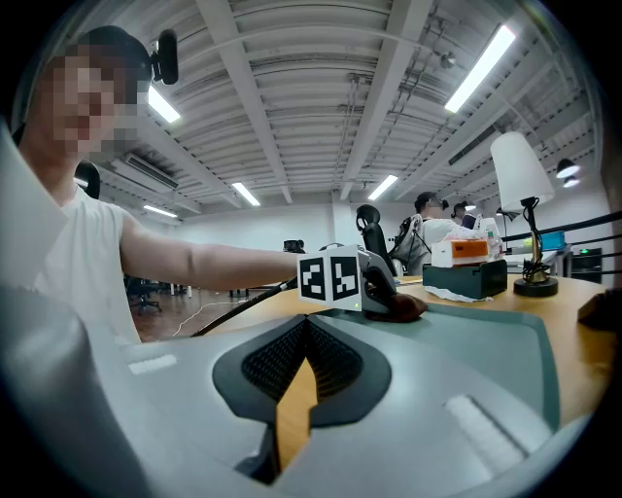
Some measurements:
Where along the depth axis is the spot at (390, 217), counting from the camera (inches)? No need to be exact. approximately 173 in
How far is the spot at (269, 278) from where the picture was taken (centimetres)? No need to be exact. approximately 29 cm
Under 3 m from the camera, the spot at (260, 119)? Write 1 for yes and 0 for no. 1
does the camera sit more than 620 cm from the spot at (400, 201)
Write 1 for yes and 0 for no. 0
